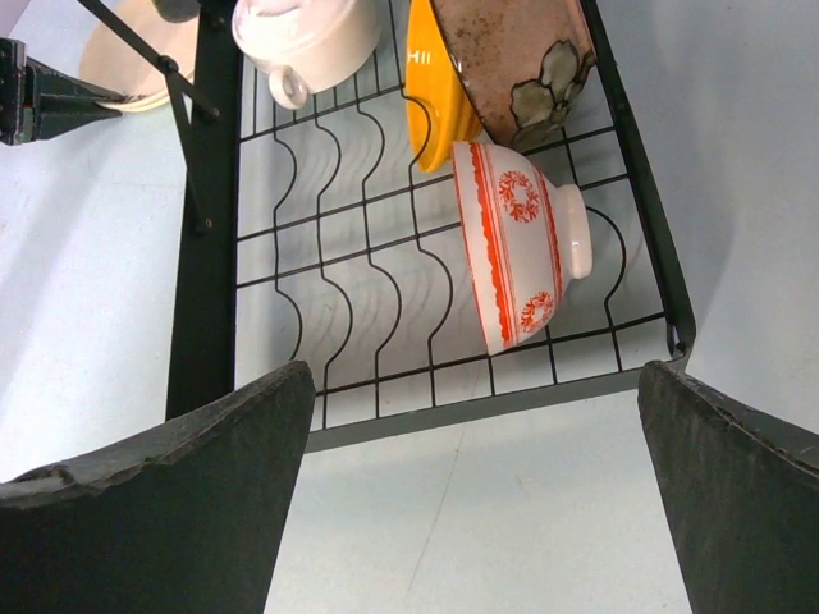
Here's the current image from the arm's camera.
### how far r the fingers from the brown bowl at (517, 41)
19.3 cm.

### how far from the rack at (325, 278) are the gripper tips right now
24.4 cm.

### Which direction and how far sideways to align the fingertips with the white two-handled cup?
Left: 11.7 cm.

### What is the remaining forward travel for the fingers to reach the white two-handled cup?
30.7 cm.

